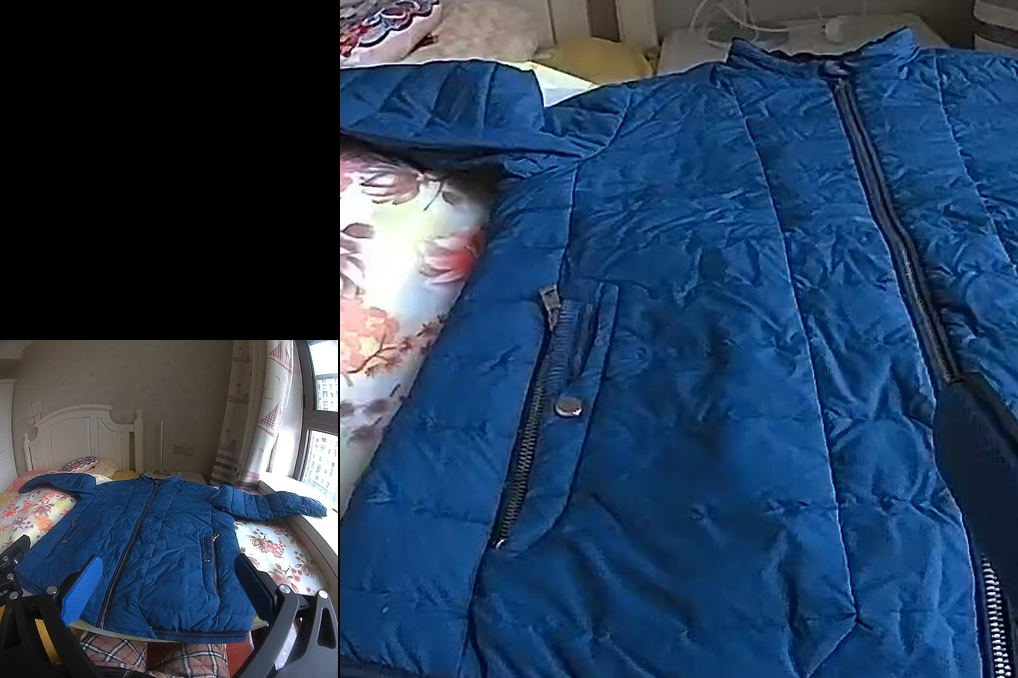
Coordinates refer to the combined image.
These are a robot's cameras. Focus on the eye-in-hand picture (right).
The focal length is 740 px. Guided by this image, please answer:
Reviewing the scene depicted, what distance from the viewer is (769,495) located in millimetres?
288

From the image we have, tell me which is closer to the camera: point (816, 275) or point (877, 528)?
point (877, 528)

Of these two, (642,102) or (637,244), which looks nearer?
(637,244)

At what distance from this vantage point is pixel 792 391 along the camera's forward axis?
1.092 ft

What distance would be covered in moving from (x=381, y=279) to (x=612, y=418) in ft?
0.693

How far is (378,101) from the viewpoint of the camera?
1.885 feet

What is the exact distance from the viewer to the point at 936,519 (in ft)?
0.887

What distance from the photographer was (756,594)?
10.01 inches

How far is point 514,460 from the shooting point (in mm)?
324

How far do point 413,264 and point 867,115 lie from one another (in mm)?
379

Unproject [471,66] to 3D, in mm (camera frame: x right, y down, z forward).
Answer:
(-183, -236, 597)

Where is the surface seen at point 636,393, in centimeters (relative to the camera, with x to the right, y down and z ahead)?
(-2.0, 2.6, 34.7)

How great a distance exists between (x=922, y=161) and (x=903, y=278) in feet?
0.509

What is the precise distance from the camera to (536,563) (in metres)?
0.274

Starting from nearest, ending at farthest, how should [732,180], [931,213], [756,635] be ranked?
[756,635], [931,213], [732,180]

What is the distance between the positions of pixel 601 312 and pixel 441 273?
0.464 feet

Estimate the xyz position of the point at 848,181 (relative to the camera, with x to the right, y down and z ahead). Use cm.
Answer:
(11.9, -10.7, 49.9)

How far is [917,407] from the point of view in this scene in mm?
319

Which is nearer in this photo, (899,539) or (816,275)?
(899,539)

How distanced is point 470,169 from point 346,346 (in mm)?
193

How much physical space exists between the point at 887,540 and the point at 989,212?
10.03 inches

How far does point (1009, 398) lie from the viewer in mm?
312

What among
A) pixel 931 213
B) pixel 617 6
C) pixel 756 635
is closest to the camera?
pixel 756 635
